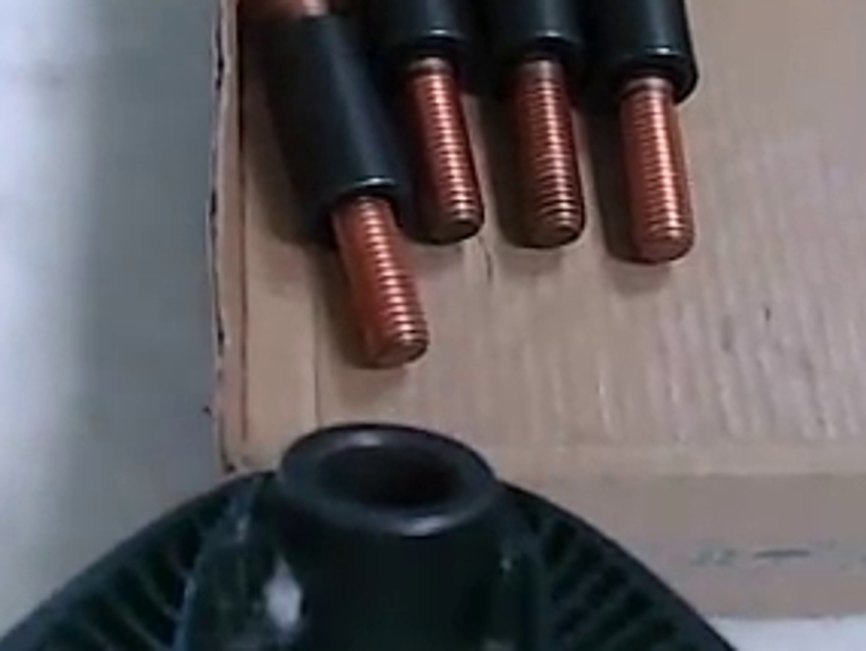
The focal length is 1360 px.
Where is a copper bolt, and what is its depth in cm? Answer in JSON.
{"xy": [540, 98], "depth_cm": 22.3}
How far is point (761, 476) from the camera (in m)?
0.150
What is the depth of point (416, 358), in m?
0.208
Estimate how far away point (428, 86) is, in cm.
22.0
